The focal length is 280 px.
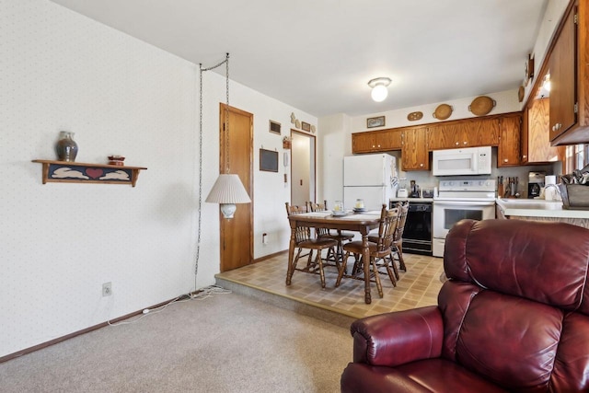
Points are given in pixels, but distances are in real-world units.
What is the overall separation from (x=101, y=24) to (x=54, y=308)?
242 cm

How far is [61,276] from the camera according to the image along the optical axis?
2279mm

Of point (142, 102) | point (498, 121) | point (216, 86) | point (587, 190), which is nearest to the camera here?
point (587, 190)

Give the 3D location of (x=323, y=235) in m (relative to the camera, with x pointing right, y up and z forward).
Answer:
(0.39, -0.51, 3.79)

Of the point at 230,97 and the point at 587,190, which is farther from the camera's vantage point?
the point at 230,97

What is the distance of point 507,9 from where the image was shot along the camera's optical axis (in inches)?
91.9

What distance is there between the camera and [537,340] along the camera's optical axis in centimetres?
111

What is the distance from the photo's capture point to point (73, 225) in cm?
235

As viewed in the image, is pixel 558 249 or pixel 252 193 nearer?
pixel 558 249

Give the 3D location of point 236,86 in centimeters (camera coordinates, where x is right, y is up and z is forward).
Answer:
(-79, 149, 385)

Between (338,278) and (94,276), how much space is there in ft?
7.47

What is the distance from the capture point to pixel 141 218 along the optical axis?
110 inches

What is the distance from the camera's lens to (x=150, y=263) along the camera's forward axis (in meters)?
2.88

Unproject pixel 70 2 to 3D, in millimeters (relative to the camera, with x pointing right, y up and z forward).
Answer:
(-1759, 1524, 2236)

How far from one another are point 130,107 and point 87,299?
1763 millimetres

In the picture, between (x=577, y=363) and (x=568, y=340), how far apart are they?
0.08 m

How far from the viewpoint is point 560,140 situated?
2092 mm

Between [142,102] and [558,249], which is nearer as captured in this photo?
[558,249]

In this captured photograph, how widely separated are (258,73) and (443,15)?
2065 millimetres

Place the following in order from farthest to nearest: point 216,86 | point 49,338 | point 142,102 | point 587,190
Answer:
point 216,86
point 142,102
point 49,338
point 587,190

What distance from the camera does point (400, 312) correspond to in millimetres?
1370

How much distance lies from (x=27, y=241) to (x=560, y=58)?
4.06m

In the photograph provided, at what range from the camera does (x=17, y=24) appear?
207 cm
